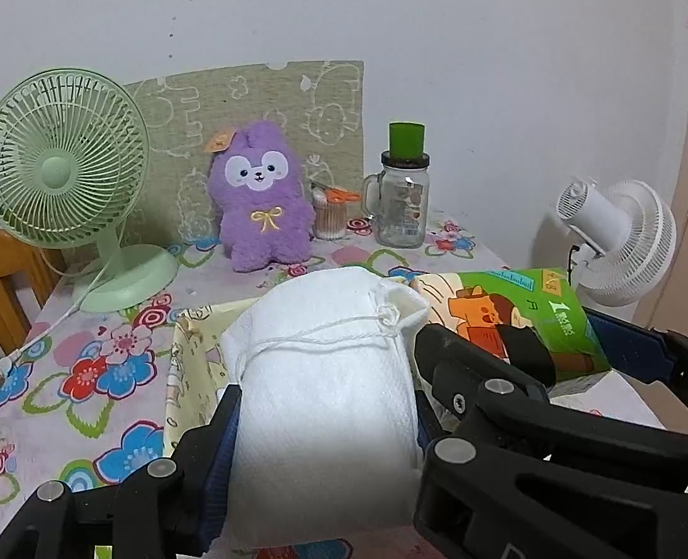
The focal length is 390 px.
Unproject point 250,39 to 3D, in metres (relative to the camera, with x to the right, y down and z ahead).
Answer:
(-0.136, -0.368, 0.497)

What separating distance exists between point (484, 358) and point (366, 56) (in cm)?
60.0

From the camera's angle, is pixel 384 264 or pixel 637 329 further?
pixel 384 264

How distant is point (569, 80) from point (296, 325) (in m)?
0.877

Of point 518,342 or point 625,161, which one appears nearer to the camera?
point 518,342

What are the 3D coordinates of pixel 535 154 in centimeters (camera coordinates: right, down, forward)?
(41.4, -27.1, 73.4)

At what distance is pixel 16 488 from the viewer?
0.710 feet

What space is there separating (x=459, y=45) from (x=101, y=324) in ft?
2.372

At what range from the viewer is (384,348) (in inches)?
4.26

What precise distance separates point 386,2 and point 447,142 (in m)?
0.281

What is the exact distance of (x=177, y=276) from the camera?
20.89 inches

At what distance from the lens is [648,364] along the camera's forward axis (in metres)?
0.109

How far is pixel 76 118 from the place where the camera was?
0.305 m

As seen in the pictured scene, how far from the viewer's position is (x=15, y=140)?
0.915ft

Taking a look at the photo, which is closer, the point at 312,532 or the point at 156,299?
the point at 312,532

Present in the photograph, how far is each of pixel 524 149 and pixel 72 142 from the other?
2.581 ft

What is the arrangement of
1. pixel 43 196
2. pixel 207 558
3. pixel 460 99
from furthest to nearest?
pixel 460 99, pixel 43 196, pixel 207 558

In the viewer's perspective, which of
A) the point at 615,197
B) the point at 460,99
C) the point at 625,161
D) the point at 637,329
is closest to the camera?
the point at 637,329

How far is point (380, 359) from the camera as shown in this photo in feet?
0.346

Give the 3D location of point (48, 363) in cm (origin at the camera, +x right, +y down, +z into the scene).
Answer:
(-35.6, 9.9, 36.0)

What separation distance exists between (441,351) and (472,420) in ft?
0.112

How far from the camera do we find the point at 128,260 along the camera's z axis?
0.528 meters

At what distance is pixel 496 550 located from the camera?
0.050 m
